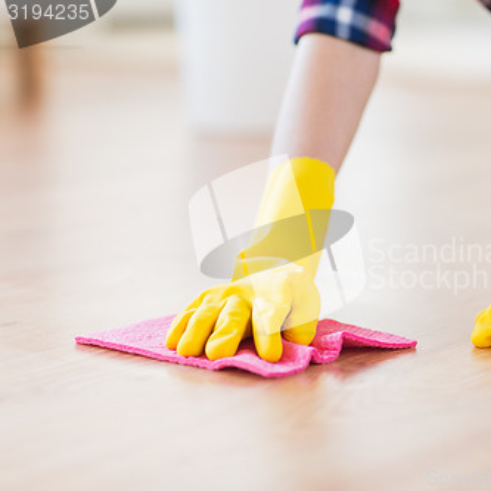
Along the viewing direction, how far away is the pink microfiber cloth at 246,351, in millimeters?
approx. 1384 mm

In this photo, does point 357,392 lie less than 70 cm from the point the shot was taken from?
no

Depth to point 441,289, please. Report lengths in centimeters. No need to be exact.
approx. 164 cm

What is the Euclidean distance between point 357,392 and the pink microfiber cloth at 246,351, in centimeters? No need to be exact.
approx. 12 cm

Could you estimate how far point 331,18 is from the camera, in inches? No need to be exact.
approx. 62 in

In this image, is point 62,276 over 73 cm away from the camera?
yes

